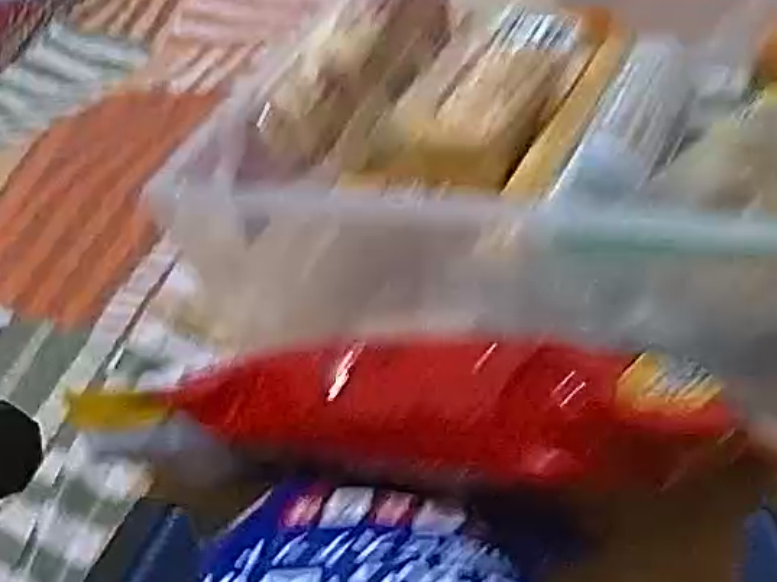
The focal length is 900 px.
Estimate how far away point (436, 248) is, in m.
0.20
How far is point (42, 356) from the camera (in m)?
0.33
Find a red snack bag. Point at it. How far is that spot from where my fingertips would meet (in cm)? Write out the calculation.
Where the fingertips would meet: at (470, 543), depth ≈ 12.9 cm
Red snack bag: at (492, 416), depth ≈ 14.2 cm
Ahead = object depth - fingertip depth = 14.2 - 12.9 = 1.3 cm
Right of the fingertips ≈ 0.4 cm
Down from the fingertips ≈ -1.7 cm
Straight-line distance = √(ahead² + right² + down²) = √(1.3² + 0.4² + (-1.7)²) = 2.2 cm
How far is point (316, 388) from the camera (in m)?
0.15
